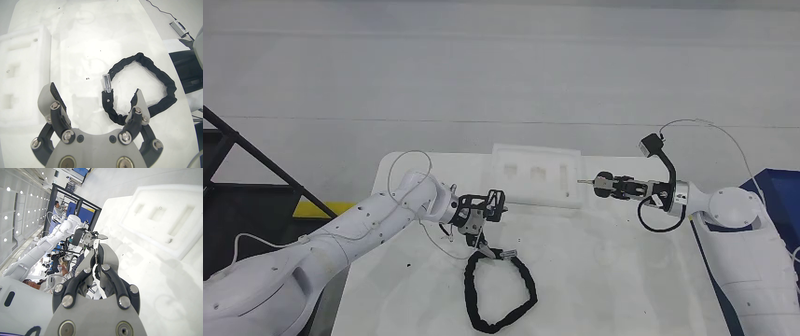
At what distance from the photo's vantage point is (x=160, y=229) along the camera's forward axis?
0.819 feet

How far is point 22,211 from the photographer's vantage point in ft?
13.37

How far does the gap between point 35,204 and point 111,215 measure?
22.127 feet

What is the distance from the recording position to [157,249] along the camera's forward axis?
272 mm

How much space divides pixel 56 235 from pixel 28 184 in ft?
19.20

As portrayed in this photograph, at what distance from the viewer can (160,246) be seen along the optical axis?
0.775 feet

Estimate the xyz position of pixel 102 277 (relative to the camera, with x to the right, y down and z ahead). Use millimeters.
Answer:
(4, 33, 87)

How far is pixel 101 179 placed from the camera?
2.60 meters

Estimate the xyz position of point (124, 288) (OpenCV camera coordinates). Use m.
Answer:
(0.022, 0.035, 0.065)

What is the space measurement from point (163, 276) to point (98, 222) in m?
0.62

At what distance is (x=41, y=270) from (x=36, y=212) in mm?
4154

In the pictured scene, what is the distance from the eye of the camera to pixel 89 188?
3.52m

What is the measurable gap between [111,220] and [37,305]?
64.9 centimetres

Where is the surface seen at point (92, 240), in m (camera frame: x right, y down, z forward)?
(-0.034, -0.042, 0.403)

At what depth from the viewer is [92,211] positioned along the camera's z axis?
2349 millimetres

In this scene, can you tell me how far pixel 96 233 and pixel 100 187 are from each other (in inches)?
115.80

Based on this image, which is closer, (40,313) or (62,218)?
(40,313)

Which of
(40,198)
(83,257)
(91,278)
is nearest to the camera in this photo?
(91,278)

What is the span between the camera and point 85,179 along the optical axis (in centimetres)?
449.4

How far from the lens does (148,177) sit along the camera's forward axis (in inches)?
39.58

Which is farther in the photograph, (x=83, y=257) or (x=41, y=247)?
(x=83, y=257)

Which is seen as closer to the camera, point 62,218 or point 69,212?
point 69,212

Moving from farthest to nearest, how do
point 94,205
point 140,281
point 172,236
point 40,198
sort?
point 40,198 > point 94,205 > point 140,281 > point 172,236
